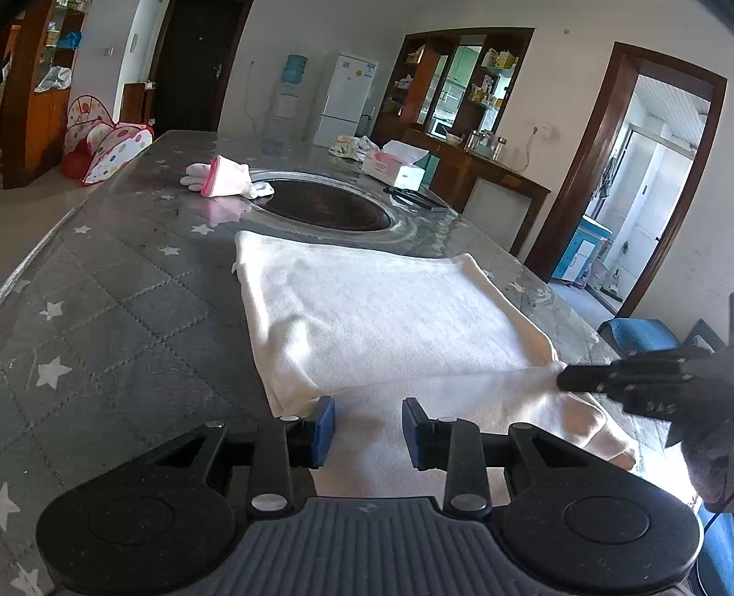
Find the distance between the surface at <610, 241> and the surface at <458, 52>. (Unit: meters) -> As the crow flies, the surface at <610, 241> to the surface at <458, 52> is 2.858 m.
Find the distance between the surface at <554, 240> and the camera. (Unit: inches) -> The surface at <554, 240> has a depth from the camera of 82.9 in.
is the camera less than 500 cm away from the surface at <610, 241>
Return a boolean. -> true
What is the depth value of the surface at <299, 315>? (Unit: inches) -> From the viewpoint of this photo, the surface at <299, 315> is 9.5 in away.
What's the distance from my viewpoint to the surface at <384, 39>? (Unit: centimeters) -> Looking through the camera, the surface at <384, 39> is about 330.7 cm away.
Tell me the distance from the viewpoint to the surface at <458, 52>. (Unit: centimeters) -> The z-distance from the camera to the surface at <458, 52> is 299.2 cm.
